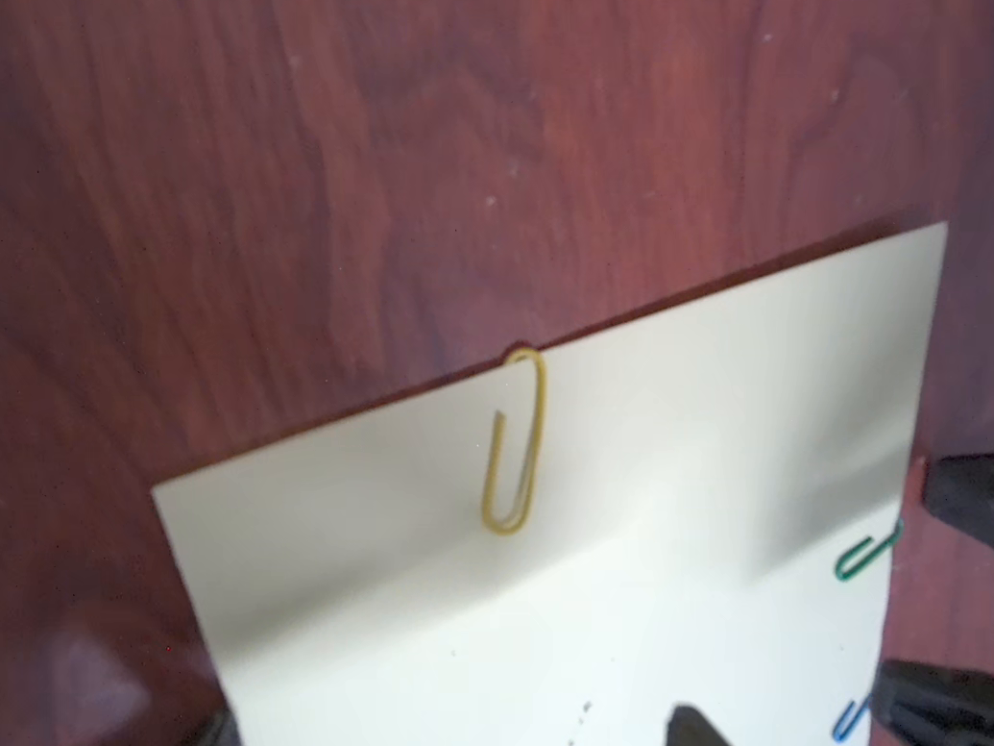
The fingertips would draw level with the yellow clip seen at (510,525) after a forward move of 2.3 centimetres.
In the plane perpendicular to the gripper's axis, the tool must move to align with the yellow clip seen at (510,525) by 0.9 centimetres right and 1.7 centimetres up.
